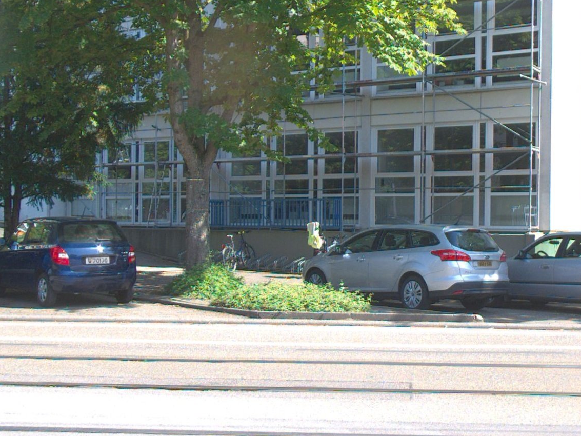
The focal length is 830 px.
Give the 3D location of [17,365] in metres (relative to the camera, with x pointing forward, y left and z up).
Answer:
(8.72, 2.77, -1.43)

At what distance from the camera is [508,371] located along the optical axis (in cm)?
808

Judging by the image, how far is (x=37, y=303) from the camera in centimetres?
1568

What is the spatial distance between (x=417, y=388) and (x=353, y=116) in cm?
1824

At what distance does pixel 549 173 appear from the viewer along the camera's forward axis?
21613 millimetres

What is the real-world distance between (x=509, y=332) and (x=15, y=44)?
10337mm

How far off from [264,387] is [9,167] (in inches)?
561

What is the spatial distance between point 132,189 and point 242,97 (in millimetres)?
14659

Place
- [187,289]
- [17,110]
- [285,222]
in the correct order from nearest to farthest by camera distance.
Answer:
[187,289], [17,110], [285,222]

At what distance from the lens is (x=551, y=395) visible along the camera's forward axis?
6.90 metres

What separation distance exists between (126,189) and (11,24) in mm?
14873

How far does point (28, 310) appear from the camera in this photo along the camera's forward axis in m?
14.4

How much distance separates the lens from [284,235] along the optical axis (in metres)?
24.3

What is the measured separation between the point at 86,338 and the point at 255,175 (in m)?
18.4

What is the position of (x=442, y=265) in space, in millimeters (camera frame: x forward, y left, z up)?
(13659, -2527, -761)

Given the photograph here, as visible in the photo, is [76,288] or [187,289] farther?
[187,289]

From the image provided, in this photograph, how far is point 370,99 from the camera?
80.8ft

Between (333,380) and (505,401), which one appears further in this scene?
(333,380)

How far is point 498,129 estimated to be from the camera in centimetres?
2533

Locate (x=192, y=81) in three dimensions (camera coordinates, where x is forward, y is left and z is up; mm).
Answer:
(16283, 1889, 2509)

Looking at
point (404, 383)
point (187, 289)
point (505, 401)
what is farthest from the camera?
point (187, 289)

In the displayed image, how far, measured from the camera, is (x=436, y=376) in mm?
7813

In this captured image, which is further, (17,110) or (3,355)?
(17,110)
